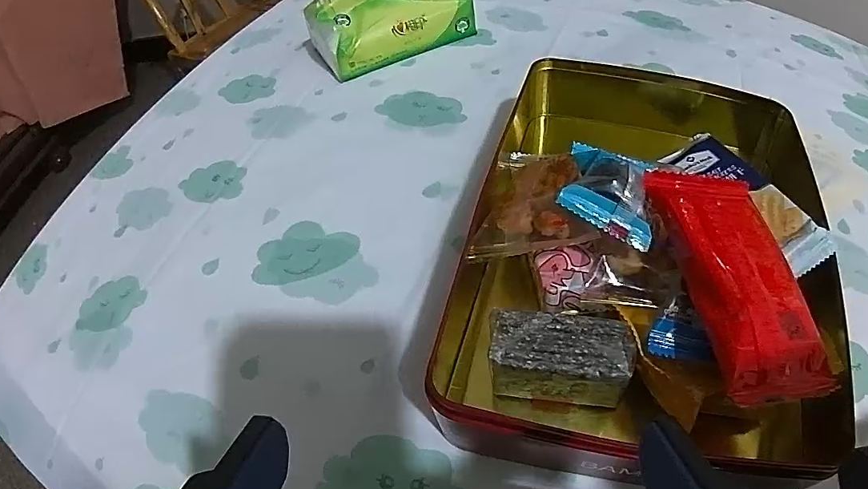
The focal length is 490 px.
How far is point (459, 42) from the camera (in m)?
0.404
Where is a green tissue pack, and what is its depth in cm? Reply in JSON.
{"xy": [391, 20], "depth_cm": 36.3}
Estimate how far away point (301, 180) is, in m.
0.317
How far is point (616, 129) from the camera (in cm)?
31.2
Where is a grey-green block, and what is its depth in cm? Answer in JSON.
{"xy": [559, 357], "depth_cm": 19.0}
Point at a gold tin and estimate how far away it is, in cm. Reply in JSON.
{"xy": [771, 120], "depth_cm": 26.5}
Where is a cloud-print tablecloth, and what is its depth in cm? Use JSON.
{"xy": [307, 192], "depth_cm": 31.0}
